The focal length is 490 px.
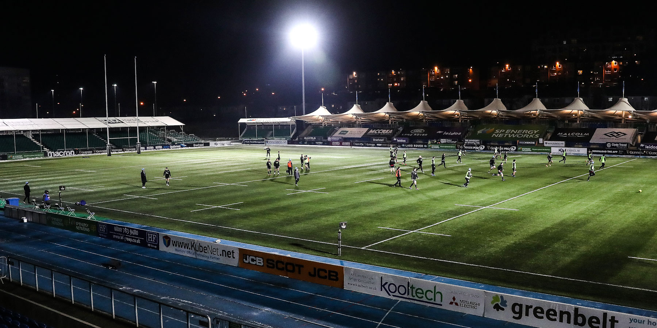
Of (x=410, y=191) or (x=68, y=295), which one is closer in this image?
(x=68, y=295)

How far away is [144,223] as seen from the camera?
82.6 ft

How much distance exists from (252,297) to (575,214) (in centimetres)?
1908

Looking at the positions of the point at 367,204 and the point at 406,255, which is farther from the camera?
the point at 367,204

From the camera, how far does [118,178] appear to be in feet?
144

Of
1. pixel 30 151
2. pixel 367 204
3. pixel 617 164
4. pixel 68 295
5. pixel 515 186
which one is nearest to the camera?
pixel 68 295

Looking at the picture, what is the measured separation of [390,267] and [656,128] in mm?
69722

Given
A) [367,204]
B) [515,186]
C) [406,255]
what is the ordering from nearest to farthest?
1. [406,255]
2. [367,204]
3. [515,186]

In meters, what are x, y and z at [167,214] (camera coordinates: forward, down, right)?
(27.41, 2.85, -9.01)

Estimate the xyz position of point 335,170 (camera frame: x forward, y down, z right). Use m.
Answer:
(47.72, 0.66, 0.66)

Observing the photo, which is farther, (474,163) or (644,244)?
(474,163)

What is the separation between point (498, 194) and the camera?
3241 cm

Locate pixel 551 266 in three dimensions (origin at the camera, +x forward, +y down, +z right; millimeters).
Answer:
(17312, 3635, 7897)

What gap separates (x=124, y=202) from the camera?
31703 millimetres

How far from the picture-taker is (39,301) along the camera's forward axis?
13234mm

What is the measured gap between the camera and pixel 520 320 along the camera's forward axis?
1169cm

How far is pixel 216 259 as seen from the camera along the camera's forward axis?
1775cm

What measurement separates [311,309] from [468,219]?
13.8 m

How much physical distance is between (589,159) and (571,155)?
22095mm

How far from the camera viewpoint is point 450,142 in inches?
3145

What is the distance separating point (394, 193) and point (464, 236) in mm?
11821

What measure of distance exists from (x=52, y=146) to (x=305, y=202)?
6103 cm

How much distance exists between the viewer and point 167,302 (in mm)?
14164
